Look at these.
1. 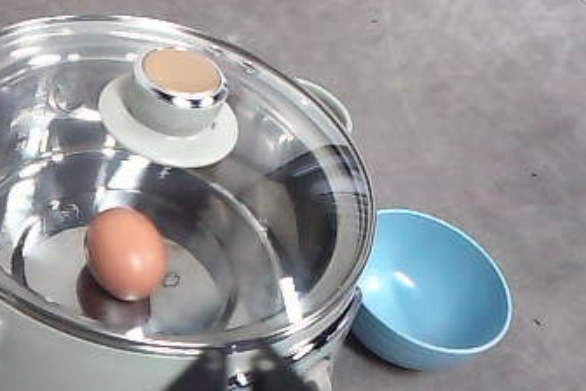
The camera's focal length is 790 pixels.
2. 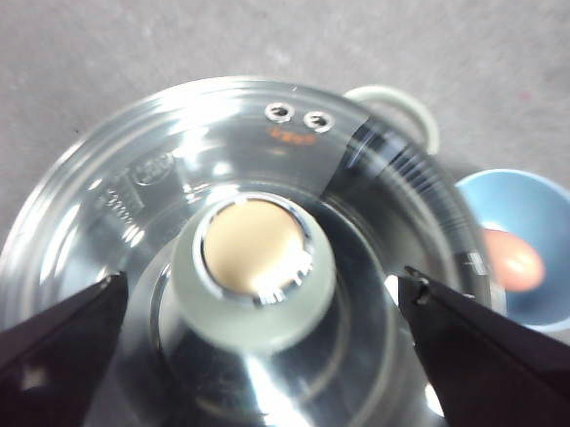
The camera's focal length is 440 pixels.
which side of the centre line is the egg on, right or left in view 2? Right.
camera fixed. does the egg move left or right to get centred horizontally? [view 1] Right.
